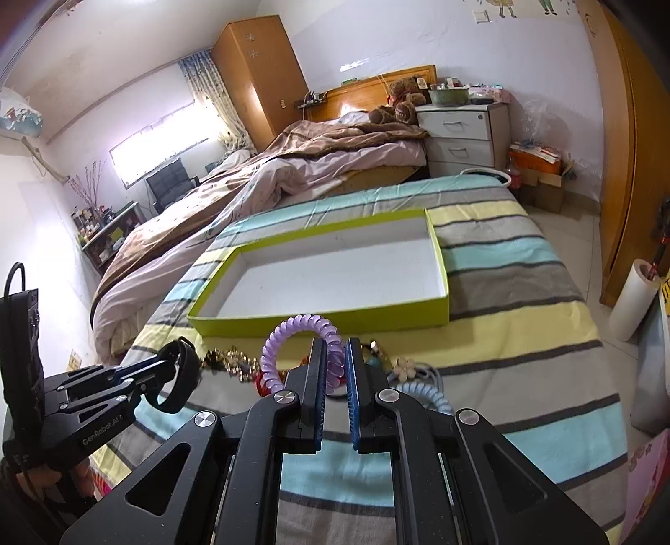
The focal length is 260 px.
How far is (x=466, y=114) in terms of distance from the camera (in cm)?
86.6

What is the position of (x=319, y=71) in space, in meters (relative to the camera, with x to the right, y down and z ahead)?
(-0.127, -1.994, 1.855)

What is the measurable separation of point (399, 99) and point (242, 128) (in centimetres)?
199.2

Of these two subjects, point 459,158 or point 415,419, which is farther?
point 459,158

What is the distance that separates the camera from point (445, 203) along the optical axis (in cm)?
34.4

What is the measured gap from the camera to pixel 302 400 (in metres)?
0.076

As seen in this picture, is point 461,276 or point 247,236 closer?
point 461,276

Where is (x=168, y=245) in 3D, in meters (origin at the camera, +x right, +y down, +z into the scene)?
(-0.598, -0.132, 0.794)

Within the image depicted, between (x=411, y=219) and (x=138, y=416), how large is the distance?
1.326 ft

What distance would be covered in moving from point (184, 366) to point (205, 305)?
148 mm

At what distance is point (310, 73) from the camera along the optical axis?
1.936 m

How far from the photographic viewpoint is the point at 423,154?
3.749 ft

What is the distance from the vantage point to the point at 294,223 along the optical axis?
44.5 centimetres

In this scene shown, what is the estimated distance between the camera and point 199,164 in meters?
2.449

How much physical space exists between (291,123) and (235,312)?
2.466m

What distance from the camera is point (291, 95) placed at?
6.685 feet

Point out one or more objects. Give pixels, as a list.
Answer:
- purple plastic spiral hair tie (292, 336)
- gold chain (234, 361)

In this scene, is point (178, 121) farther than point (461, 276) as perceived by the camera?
Yes
